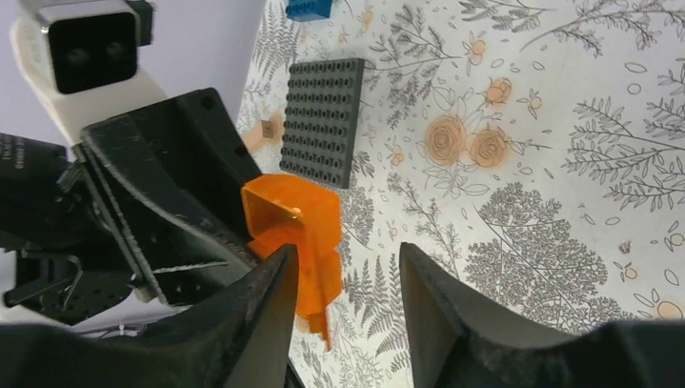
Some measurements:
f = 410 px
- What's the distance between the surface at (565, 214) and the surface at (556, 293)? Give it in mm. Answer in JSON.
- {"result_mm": 49}
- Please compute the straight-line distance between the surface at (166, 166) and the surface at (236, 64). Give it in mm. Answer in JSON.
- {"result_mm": 509}
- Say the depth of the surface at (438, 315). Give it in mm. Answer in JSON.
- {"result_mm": 87}
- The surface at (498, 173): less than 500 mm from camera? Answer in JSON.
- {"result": true}
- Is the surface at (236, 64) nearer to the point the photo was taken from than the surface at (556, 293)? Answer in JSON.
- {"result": false}
